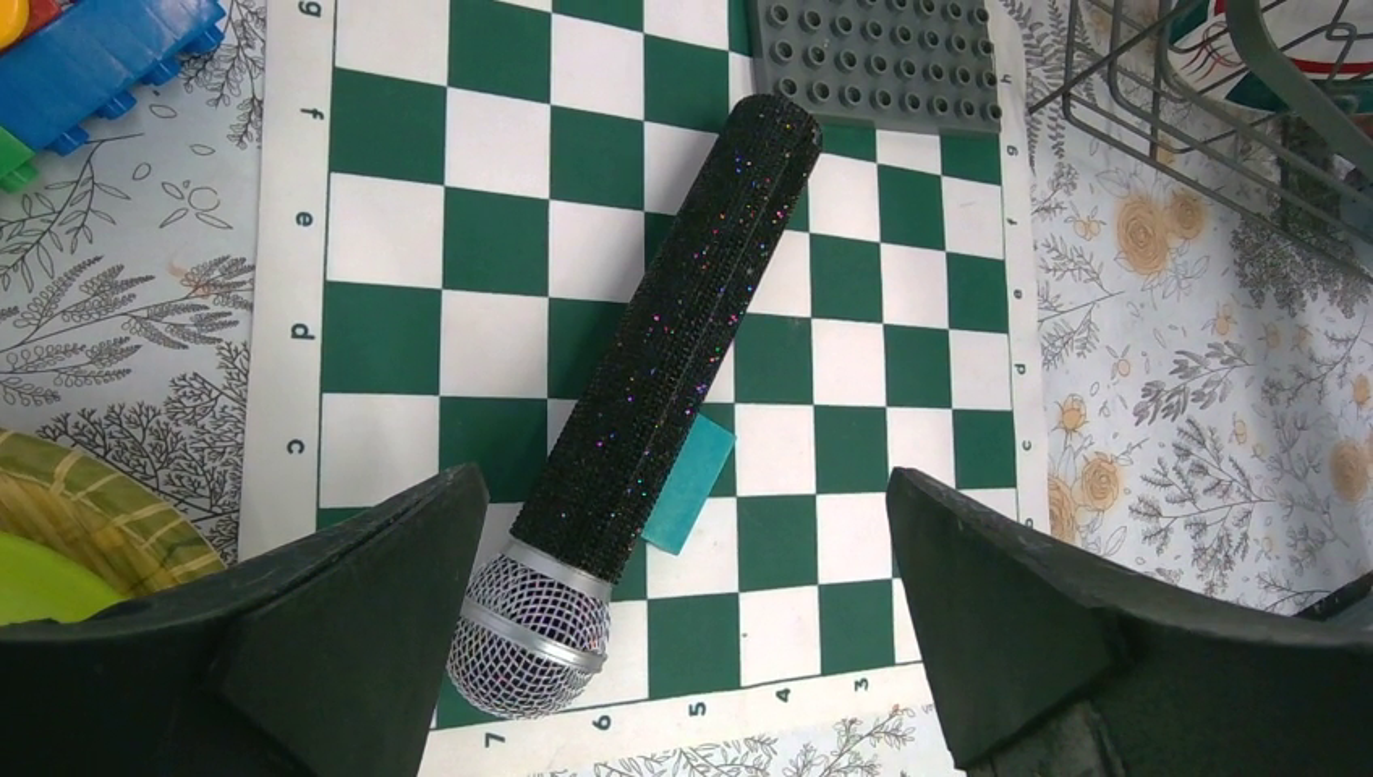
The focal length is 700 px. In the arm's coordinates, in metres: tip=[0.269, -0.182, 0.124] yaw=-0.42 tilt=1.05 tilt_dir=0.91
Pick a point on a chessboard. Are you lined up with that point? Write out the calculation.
Chessboard: at (484, 242)
Where the gripper would land if lowered vertically: (595, 484)
Offset right in the picture ≈ -0.032 m
Offset up in the picture ≈ 0.086 m
Picture right, in the arm's axes = (cos(yaw), sin(yaw)) = (cos(-0.42), sin(-0.42)) = (0.913, -0.408)
Picture up, in the arm's axes = (-sin(yaw), cos(yaw)) = (0.408, 0.913)
Move = offset right × picture right + offset up × picture up = -0.032 × (0.913, -0.408) + 0.086 × (0.408, 0.913) = (0.006, 0.092) m
New position = tip + move = (0.269, -0.182) + (0.006, 0.092) = (0.275, -0.090) m
Distance to move = √(0.006² + 0.092²) = 0.092 m
Lined up (within 0.02 m)? 0.092 ≥ 0.02, so no
